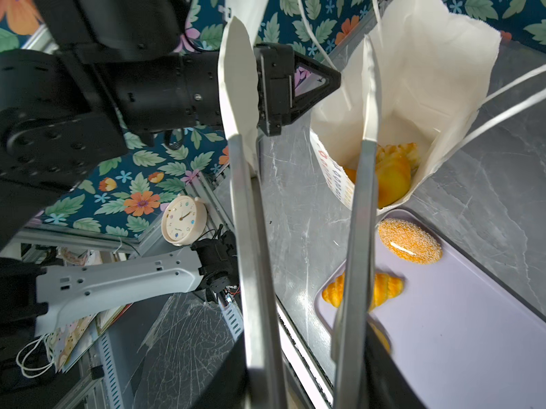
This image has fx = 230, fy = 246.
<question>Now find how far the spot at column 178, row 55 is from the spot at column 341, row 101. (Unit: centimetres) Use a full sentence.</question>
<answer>The actual distance between the spot at column 341, row 101 and the spot at column 178, row 55 is close to 17.4 cm.</answer>
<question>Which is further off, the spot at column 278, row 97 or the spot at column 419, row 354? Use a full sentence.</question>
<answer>In this photo, of the spot at column 278, row 97 and the spot at column 419, row 354, the more distant one is the spot at column 419, row 354.</answer>
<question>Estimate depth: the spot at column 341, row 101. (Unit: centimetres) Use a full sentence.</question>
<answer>From where the picture was taken, the spot at column 341, row 101 is about 26.6 cm away.</answer>
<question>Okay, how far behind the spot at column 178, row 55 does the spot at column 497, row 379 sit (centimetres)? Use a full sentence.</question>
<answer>Depth-wise, the spot at column 497, row 379 exceeds the spot at column 178, row 55 by 11.8 cm.</answer>
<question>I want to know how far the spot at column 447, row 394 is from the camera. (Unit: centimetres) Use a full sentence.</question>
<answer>The camera is separated from the spot at column 447, row 394 by 33.7 cm.</answer>
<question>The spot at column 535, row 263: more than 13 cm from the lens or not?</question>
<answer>Yep.</answer>
